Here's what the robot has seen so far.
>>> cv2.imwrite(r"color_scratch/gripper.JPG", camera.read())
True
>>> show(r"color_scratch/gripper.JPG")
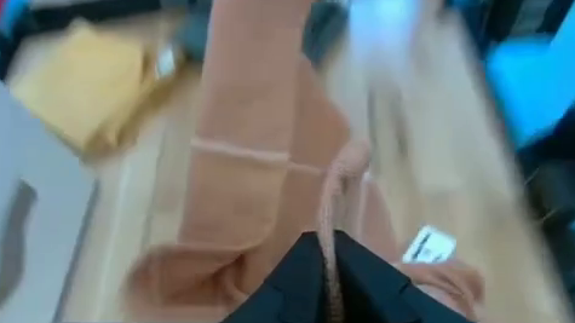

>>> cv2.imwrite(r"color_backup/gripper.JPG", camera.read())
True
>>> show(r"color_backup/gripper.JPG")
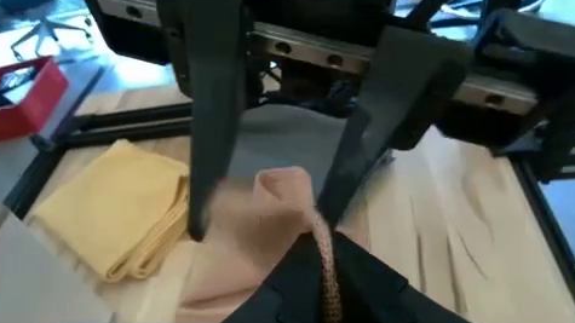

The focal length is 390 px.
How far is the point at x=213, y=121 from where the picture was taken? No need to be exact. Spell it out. One hundred thirty-one millimetres
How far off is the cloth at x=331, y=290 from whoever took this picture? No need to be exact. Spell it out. Eighty-seven millimetres
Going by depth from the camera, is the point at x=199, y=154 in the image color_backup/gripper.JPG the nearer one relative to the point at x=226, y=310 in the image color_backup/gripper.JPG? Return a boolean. True
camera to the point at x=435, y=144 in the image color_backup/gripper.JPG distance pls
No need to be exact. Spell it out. Five hundred seventy-one millimetres
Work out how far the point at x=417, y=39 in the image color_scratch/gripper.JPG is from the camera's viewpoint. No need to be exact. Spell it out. Five hundred forty-seven millimetres
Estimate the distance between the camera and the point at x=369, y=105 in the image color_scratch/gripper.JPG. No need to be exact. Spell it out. Four hundred ninety-six millimetres
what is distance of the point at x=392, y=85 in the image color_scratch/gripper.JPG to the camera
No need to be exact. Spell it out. Five hundred nine millimetres
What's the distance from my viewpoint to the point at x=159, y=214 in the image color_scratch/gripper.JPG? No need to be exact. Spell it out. Four hundred fifty-four millimetres
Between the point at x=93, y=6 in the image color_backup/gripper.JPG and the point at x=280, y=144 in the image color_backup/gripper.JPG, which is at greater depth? The point at x=280, y=144 in the image color_backup/gripper.JPG
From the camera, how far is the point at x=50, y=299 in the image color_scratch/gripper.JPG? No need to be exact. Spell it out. Three hundred eighty-eight millimetres
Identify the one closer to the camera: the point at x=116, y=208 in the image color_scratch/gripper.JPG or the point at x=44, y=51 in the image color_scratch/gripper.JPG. The point at x=116, y=208 in the image color_scratch/gripper.JPG
